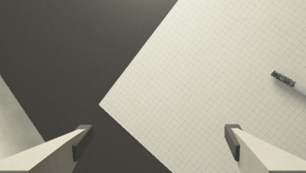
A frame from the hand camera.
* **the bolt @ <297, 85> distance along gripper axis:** 182 millimetres
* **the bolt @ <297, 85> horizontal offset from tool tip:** right 172 millimetres
